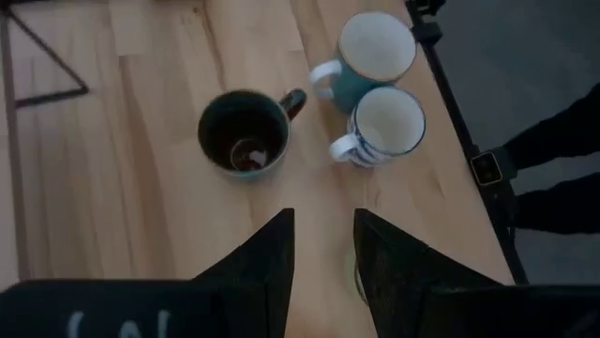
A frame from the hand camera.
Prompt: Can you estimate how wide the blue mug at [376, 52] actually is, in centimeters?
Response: approximately 8.0 centimeters

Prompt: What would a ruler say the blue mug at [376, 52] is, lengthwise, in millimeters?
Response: approximately 129 millimeters

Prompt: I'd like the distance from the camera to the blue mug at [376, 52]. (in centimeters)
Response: approximately 35.5 centimeters

